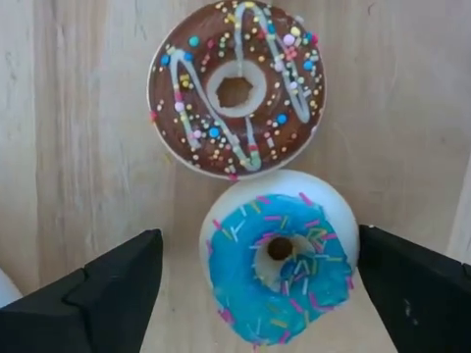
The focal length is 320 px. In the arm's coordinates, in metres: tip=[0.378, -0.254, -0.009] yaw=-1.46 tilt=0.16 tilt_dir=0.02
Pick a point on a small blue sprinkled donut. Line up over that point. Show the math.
Small blue sprinkled donut: pixel (280, 257)
Where the gripper would land: (257, 234)
Gap right in the image ≈ 0.007 m
Gap up in the image ≈ -0.004 m
Image right, in the arm's axes = (cos(yaw), sin(yaw)) = (cos(-1.46), sin(-1.46)) = (0.111, -0.994)
Image up, in the arm's axes = (-sin(yaw), cos(yaw)) = (0.994, 0.111)
Move = gap right · image right + gap up · image up = 0.007 · (0.111, -0.994) + (-0.004) · (0.994, 0.111) = (-0.003, -0.007) m
Goal = tip + move = (0.378, -0.254) + (-0.003, -0.007) = (0.375, -0.261) m
Distance to move = √((-0.003)² + (-0.007)²) = 0.008 m
Lined up before moving (within 0.02 m)? 0.008 < 0.02, so yes
